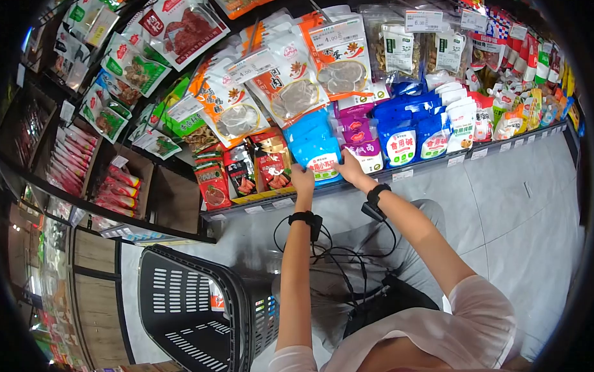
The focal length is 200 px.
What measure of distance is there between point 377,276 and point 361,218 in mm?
258

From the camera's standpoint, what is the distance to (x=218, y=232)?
93.4 centimetres

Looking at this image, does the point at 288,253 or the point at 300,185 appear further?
the point at 300,185

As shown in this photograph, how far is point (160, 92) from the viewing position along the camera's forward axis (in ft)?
1.65

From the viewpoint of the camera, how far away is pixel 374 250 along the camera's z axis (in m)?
0.54

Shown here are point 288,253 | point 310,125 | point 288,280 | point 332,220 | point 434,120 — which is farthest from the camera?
point 332,220

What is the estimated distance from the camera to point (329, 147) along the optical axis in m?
0.56

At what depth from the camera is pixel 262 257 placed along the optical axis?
0.81 m

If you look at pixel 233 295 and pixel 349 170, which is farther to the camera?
pixel 349 170

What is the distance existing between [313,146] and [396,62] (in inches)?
13.07

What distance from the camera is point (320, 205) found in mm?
797

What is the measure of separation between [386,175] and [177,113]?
2.063ft

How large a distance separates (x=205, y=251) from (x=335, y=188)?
72.6cm

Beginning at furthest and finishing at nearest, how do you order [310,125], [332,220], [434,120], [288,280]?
1. [332,220]
2. [310,125]
3. [434,120]
4. [288,280]

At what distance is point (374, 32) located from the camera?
1.047 ft

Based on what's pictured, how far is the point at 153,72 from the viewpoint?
317 millimetres

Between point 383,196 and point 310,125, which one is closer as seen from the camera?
point 383,196

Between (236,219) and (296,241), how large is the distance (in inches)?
23.42

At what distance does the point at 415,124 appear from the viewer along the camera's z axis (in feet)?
1.61

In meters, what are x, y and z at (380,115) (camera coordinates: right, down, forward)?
(0.249, -0.205, 0.520)

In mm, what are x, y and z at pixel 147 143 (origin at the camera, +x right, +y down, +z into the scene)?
(-388, -108, 399)

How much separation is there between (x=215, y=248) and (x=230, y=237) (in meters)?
0.11

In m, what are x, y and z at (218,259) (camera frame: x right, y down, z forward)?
(-0.377, 0.360, 0.856)
